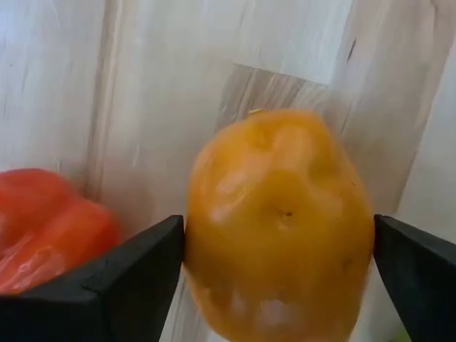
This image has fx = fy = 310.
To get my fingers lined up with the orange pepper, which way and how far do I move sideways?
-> Left 0.2 centimetres
